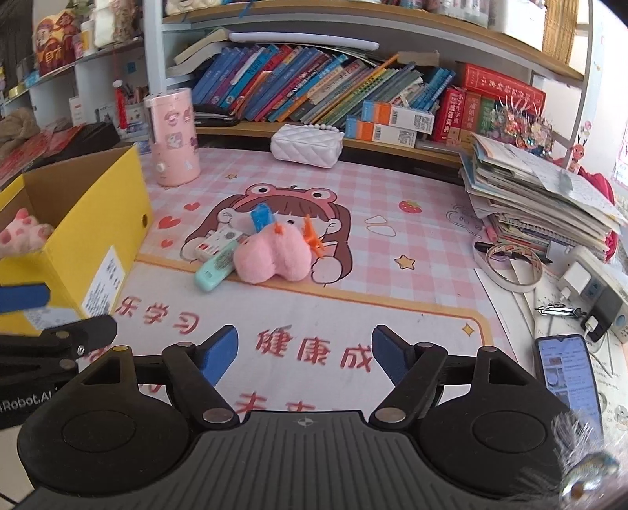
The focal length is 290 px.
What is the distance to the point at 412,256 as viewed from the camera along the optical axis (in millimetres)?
346

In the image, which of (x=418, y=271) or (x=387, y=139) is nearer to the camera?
(x=418, y=271)

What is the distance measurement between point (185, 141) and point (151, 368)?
1.468 feet

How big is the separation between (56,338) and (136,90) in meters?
0.96

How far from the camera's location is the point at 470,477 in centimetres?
3.5

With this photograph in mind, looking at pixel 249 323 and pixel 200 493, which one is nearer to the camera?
pixel 200 493

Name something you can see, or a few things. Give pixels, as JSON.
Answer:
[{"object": "phone", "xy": [565, 371]}]

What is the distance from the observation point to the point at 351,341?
0.835 feet

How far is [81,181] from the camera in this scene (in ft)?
1.05

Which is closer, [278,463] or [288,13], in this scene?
[278,463]

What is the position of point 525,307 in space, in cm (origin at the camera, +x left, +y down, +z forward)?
(-26.9, 5.7, 27.8)

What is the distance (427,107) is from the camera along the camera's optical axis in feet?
1.71

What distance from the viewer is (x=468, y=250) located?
0.36 metres

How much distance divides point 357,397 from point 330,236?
8.27 inches

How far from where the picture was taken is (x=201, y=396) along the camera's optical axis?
0.06 m

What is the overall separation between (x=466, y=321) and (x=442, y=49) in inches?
24.98

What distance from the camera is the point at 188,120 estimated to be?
0.42 meters

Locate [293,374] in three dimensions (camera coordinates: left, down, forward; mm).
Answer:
(8, 93, 229)
